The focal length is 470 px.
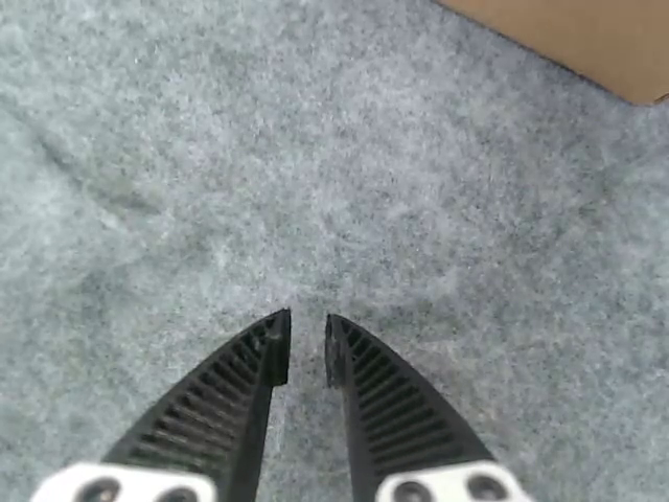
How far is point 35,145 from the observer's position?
139 mm

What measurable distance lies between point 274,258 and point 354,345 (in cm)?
4.5

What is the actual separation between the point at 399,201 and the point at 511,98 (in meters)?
0.050

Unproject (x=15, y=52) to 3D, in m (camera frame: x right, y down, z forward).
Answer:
(-0.097, -0.059, 0.138)

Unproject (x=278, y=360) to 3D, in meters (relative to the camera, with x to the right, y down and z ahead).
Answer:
(-0.016, 0.027, 0.117)

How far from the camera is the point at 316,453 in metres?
0.142

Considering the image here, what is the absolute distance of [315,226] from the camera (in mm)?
146

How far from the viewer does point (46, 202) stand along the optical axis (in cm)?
13.9

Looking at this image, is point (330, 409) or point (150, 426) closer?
point (150, 426)

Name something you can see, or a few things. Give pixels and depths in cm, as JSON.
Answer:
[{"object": "cardboard box", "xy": [585, 36], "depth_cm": 13.9}]

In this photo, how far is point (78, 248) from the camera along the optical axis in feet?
0.455

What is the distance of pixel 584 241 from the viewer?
154 millimetres

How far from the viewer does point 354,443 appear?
0.088 metres

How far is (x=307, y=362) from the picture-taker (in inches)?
5.61

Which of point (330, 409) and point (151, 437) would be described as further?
point (330, 409)

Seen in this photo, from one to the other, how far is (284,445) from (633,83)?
15.5cm

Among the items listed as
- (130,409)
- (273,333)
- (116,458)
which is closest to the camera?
(116,458)

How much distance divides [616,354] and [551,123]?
77 mm
